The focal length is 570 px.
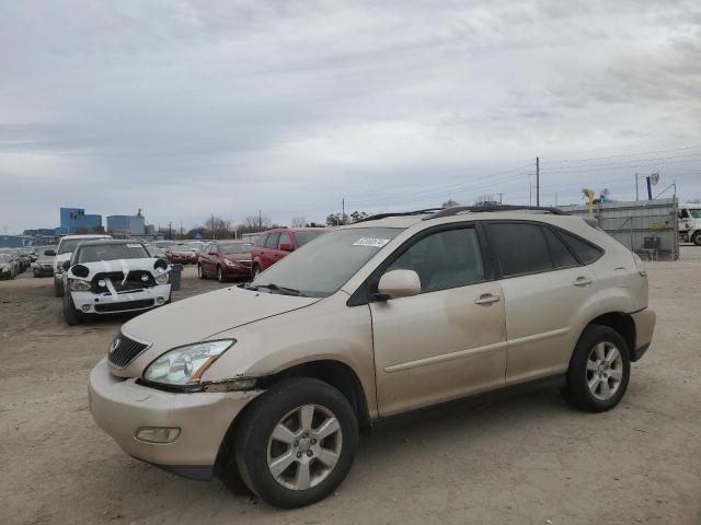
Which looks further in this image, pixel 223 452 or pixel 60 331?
pixel 60 331

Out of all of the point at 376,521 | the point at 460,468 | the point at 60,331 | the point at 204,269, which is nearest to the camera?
the point at 376,521

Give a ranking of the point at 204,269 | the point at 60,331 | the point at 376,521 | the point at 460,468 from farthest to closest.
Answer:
the point at 204,269, the point at 60,331, the point at 460,468, the point at 376,521

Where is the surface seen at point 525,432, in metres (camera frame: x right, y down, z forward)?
(1.29, 1.25, 4.18)

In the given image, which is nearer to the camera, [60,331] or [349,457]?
[349,457]

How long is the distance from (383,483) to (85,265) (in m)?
7.98

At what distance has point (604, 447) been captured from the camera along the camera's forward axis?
3871 mm

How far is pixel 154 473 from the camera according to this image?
3.71m

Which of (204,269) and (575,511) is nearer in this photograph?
(575,511)

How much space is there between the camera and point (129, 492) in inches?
136

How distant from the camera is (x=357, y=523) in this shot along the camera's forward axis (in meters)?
2.98

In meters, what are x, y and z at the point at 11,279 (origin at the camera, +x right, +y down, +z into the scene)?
(-15.96, 0.80, 26.75)

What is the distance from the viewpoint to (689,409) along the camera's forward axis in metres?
4.58

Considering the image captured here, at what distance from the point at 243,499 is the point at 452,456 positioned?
1.40m

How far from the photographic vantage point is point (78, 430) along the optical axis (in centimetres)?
445

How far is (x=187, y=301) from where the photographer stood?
4145 mm

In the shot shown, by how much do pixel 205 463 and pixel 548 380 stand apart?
260cm

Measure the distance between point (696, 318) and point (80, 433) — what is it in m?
8.33

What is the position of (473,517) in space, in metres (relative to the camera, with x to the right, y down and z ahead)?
(0.65, 1.36, 3.01)

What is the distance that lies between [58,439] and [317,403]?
2.39 m

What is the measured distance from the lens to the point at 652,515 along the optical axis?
9.83 feet

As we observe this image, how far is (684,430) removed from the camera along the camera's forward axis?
415cm

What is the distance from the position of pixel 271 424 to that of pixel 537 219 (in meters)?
2.77
